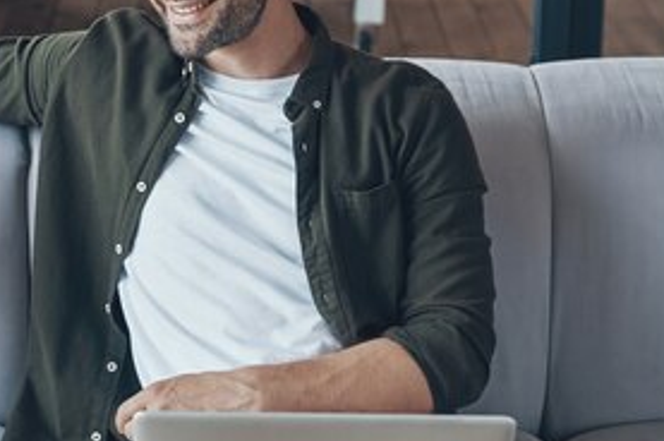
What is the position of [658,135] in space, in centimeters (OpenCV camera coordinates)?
(40, -10, 251)

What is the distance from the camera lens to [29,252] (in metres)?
2.44

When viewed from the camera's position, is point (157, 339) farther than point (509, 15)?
No

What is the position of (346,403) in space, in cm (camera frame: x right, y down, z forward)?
(1, 19, 212)

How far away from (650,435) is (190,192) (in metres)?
0.65

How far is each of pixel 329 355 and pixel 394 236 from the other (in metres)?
0.19

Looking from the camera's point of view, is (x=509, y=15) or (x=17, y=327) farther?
(x=509, y=15)

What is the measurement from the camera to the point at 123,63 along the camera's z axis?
7.72 feet

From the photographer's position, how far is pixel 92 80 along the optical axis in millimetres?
2362

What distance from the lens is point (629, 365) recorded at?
8.25 ft

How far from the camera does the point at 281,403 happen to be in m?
2.08

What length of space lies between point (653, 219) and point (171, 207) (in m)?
0.60

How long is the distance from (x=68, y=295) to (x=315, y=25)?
0.43 metres

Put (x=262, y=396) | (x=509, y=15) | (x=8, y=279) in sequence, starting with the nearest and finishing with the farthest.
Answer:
1. (x=262, y=396)
2. (x=8, y=279)
3. (x=509, y=15)

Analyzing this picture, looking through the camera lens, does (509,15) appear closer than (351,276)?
No

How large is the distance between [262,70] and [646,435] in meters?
0.65

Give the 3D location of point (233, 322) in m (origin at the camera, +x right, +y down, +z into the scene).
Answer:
(-0.11, 0.11, 2.22)

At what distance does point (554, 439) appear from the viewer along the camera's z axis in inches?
100

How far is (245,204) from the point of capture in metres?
2.29

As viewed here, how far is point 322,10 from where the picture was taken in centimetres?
570

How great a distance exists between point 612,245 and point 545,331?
0.43ft

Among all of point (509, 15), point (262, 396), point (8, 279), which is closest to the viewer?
point (262, 396)

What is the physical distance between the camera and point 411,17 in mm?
5546
